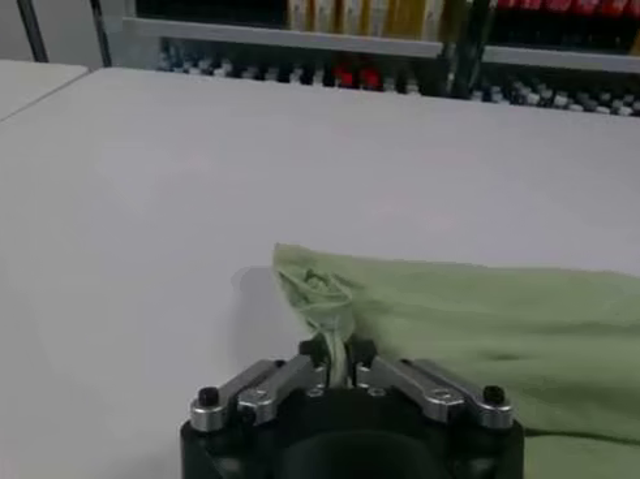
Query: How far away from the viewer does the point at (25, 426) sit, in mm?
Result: About 199 millimetres.
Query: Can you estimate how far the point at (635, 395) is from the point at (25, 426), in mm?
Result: About 306 millimetres.
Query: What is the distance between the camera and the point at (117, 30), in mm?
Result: About 1212 millimetres.
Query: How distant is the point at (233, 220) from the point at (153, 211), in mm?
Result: About 66 millimetres.
